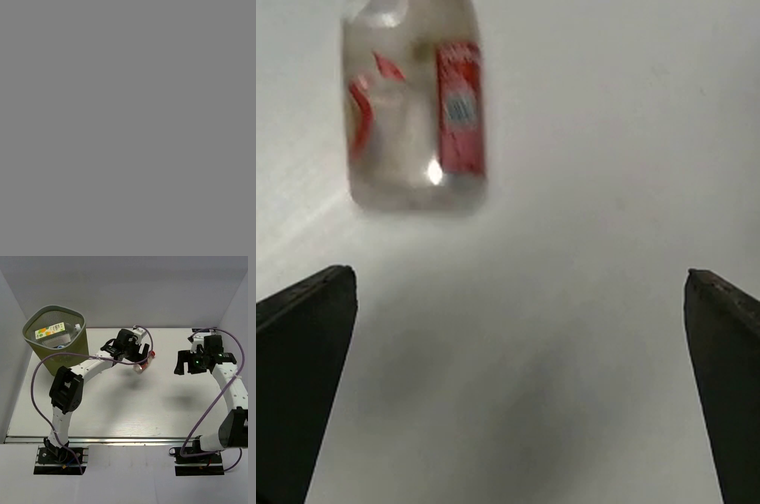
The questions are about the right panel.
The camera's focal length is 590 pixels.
**Question:** remaining gripper advance to the bottle at pixel (412, 75)?
a: 7.2 centimetres b: 11.2 centimetres
**Answer:** b

**Question:** how much left or right till im lined up with the bottle at pixel (412, 75)
a: left: 4.6 centimetres b: right: 4.6 centimetres
**Answer:** a

